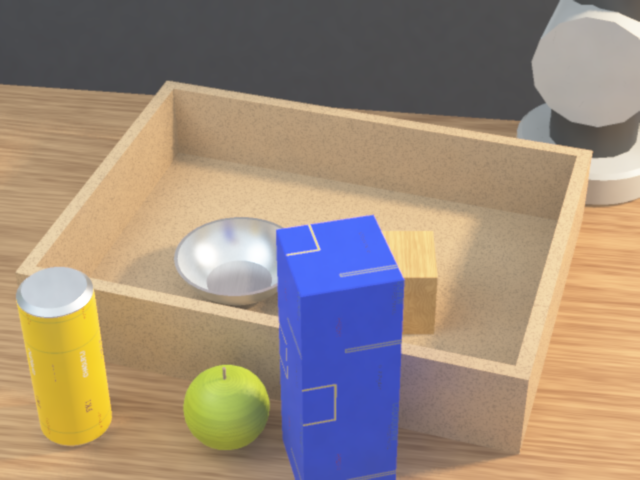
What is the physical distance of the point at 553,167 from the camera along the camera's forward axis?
1156mm

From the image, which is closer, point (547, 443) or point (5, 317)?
point (547, 443)

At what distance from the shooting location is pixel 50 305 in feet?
2.941

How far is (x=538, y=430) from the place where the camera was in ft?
3.236

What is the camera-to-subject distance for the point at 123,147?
3.790ft

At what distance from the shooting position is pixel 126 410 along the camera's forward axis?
3.297 feet

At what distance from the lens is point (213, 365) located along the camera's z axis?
3.319ft

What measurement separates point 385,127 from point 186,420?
0.361 m

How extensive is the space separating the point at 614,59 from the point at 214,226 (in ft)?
1.214

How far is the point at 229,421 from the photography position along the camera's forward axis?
936 mm

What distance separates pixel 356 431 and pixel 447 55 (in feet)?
2.510

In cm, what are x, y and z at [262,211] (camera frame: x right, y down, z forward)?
(-5.2, -2.6, 120.1)

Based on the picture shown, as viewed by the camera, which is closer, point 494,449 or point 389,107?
point 494,449

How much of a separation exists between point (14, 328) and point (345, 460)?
1.079 feet

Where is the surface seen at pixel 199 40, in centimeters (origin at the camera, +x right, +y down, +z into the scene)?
(-14.6, -24.1, 159.5)

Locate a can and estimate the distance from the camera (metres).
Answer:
(65, 355), 0.916 metres

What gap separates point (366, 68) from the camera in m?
1.587

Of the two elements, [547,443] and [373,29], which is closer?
[547,443]
